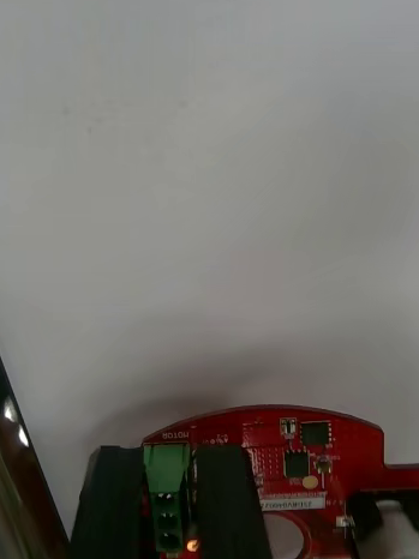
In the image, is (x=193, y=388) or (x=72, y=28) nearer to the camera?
(x=72, y=28)

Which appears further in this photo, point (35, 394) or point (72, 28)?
point (35, 394)

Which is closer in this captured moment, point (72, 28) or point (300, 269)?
point (72, 28)

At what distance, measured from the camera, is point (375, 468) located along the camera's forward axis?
0.399 ft

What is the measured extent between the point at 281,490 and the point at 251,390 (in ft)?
0.083

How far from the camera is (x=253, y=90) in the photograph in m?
0.108

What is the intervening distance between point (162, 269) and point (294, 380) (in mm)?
49

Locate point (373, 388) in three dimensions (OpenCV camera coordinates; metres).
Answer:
(0.047, 0.031, 0.140)

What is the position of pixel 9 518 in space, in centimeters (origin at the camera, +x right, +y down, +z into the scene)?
(-5.2, 6.2, 12.4)

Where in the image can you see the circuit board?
(313,461)

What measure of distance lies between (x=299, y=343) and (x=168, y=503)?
0.054 metres

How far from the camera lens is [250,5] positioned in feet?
0.336

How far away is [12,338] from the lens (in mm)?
117

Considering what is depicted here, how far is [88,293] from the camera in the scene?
117 millimetres

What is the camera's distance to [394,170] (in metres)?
0.121

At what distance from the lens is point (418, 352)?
0.139 meters

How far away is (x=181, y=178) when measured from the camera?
112mm

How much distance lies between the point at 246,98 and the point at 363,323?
6.8cm
